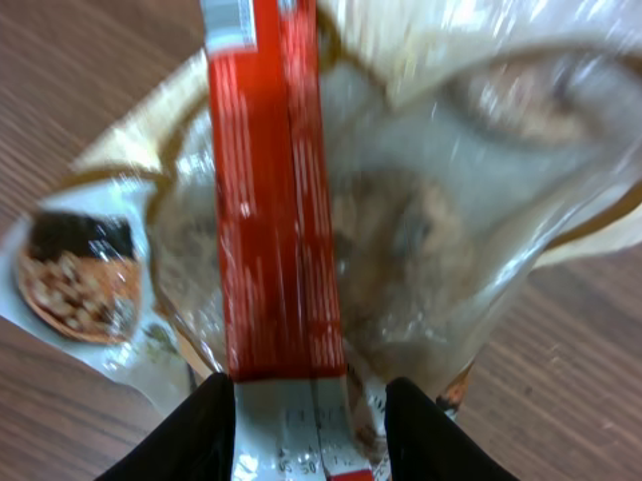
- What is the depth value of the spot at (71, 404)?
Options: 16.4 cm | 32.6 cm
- 16.4 cm
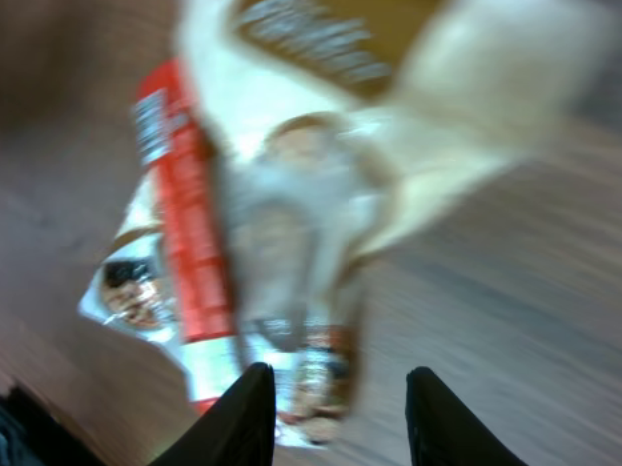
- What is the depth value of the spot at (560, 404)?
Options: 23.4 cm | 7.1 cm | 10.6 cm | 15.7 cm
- 15.7 cm
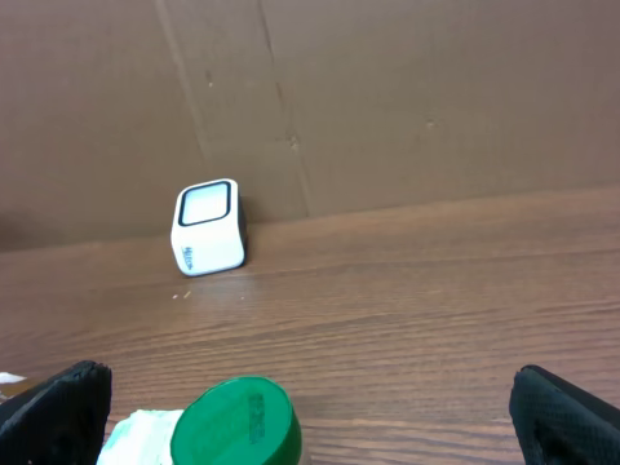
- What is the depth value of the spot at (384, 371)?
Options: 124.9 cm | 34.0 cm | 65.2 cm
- 34.0 cm
